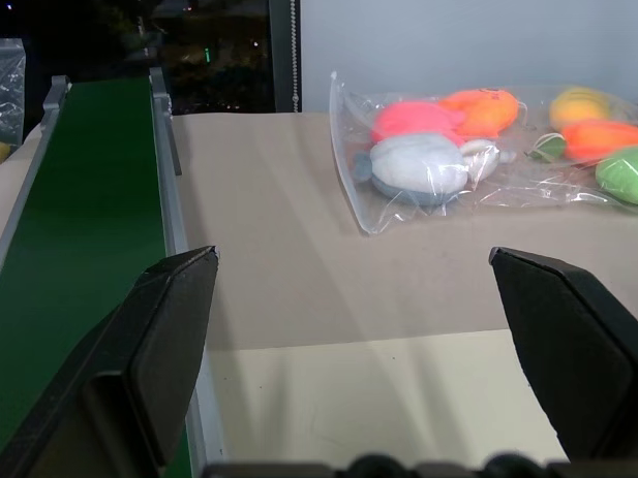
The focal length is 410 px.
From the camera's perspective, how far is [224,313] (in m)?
0.260

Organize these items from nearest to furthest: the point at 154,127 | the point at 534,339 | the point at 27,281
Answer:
the point at 534,339 < the point at 27,281 < the point at 154,127

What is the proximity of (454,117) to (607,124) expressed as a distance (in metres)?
0.160

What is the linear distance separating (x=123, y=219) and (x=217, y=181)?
171 mm

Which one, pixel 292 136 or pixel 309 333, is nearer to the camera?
pixel 309 333

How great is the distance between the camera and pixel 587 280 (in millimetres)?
76

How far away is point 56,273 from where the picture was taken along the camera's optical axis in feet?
0.628

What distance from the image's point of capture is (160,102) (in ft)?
1.239

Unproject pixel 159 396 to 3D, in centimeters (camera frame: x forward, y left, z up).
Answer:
(6.7, 2.6, -2.6)

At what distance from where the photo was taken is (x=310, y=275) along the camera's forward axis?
0.292 meters

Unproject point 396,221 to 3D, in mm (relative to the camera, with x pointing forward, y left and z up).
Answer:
(348, -65, 15)

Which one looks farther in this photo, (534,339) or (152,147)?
(152,147)

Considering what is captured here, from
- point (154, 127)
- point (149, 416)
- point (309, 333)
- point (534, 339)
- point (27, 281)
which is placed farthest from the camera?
point (154, 127)

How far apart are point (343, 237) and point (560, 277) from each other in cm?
25.1

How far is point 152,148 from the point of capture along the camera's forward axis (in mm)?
299

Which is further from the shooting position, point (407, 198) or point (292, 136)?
point (292, 136)

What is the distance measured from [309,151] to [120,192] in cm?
24.0

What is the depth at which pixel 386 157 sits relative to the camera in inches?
14.34

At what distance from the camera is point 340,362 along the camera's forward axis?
234mm

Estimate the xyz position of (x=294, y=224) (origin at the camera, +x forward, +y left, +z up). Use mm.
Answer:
(341, 21, 12)

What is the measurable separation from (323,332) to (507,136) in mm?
342

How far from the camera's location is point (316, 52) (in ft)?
2.271

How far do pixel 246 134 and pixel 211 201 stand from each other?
14.9 centimetres
